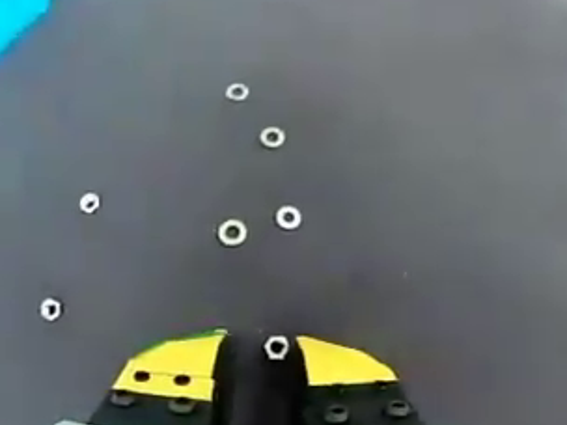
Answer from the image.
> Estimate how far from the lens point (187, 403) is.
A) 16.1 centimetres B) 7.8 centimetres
B
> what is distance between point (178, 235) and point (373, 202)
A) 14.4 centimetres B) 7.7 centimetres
B
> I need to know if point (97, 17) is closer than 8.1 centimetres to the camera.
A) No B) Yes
A
